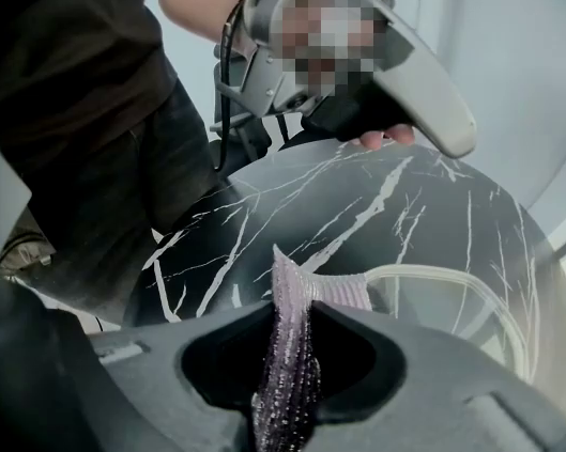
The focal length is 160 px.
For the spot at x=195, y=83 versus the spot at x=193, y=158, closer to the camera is the spot at x=193, y=158.
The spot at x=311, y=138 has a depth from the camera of 88.3 cm.
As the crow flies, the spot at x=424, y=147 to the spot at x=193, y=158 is 50.7 cm.
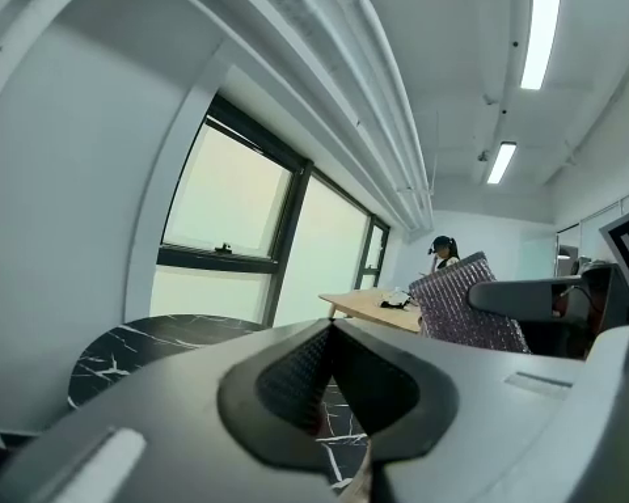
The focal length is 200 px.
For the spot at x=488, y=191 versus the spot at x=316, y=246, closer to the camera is the spot at x=316, y=246.
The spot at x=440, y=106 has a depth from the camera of 186.6 cm.
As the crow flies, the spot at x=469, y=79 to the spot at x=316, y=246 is 257.1 cm.
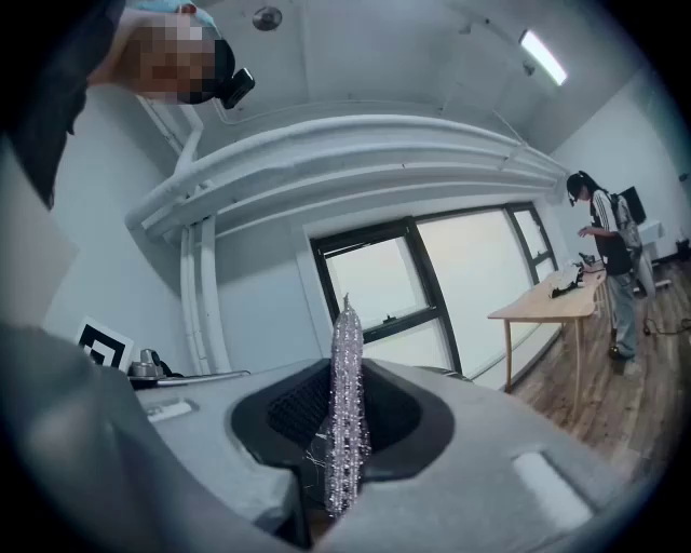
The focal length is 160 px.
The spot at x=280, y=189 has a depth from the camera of 98.6 cm.
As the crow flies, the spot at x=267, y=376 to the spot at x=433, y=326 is 155.4 cm.
